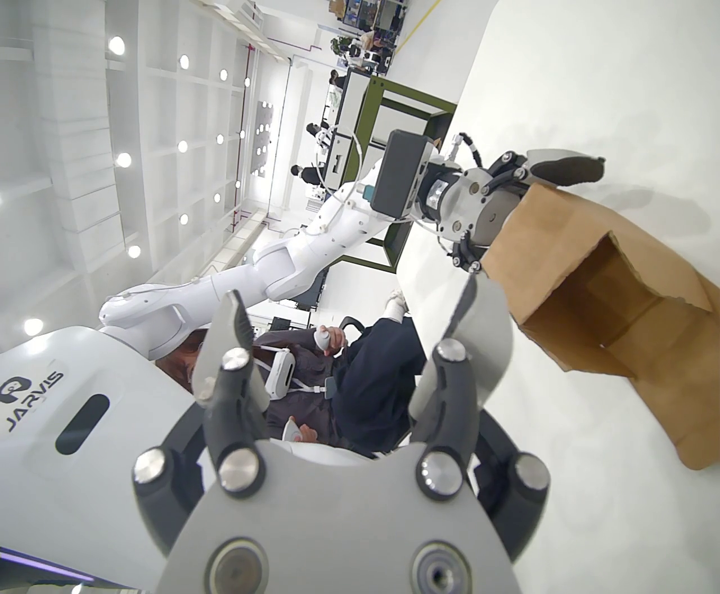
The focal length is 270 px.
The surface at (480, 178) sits 25.1 centimeters from the camera.
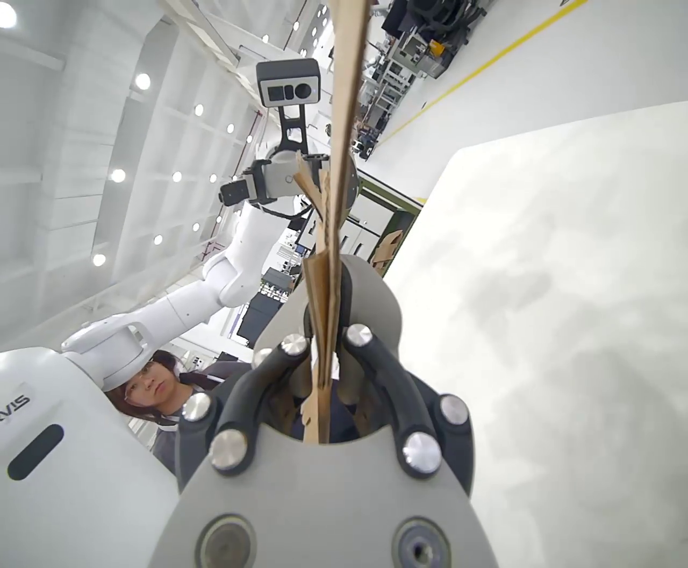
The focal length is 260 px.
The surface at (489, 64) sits 207.8 centimeters from the camera.
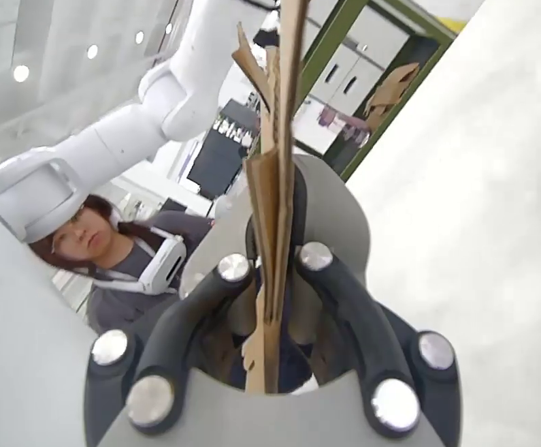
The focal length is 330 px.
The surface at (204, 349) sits 7.8 centimeters from the camera.
